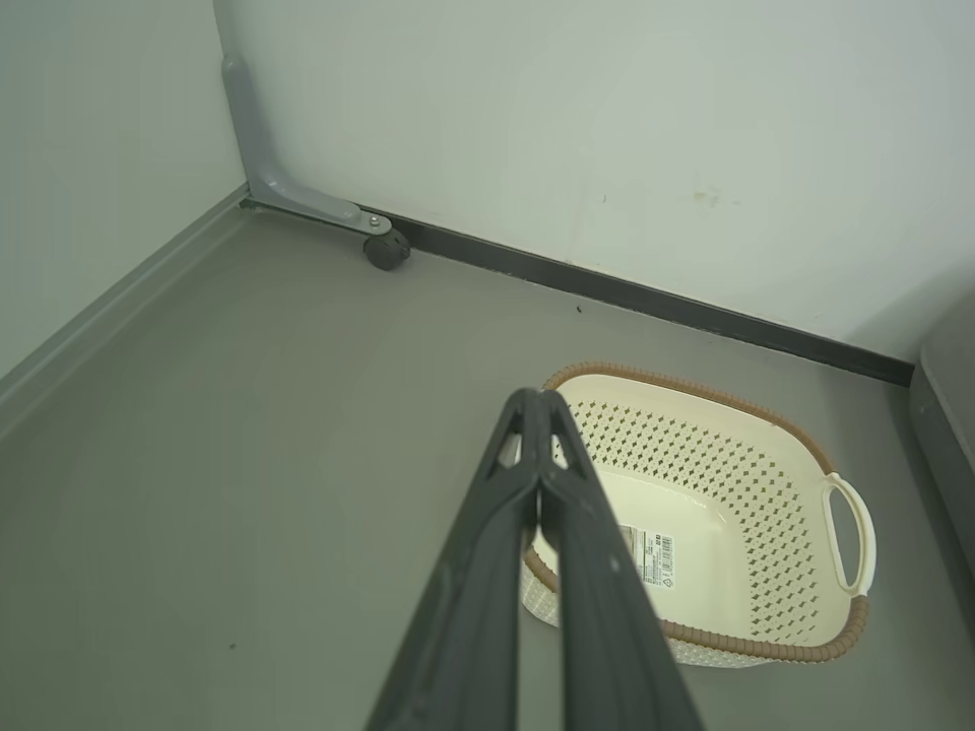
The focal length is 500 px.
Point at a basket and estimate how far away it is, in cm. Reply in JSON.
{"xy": [717, 475], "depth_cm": 55.9}
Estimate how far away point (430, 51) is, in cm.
58.0
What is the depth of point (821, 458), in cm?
47.5
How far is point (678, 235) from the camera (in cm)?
69.3
